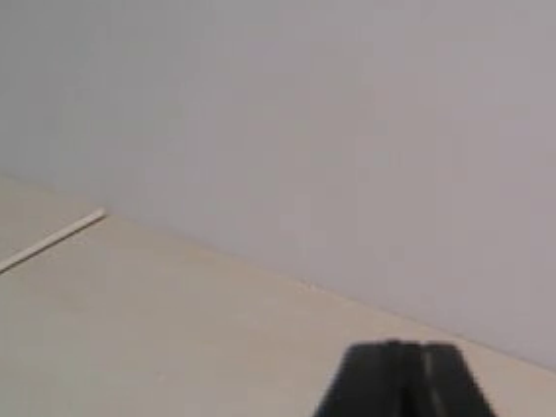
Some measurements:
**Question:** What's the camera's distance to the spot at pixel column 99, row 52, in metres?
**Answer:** 0.691 metres

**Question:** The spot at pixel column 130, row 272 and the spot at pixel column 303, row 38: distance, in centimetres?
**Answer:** 19.5 centimetres

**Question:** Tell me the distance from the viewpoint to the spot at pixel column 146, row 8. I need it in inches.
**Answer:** 26.2 inches

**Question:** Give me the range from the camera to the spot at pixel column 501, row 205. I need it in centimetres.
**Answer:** 62.4 centimetres

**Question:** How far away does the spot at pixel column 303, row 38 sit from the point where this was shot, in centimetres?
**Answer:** 63.0 centimetres

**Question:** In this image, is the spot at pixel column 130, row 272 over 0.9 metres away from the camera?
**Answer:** no

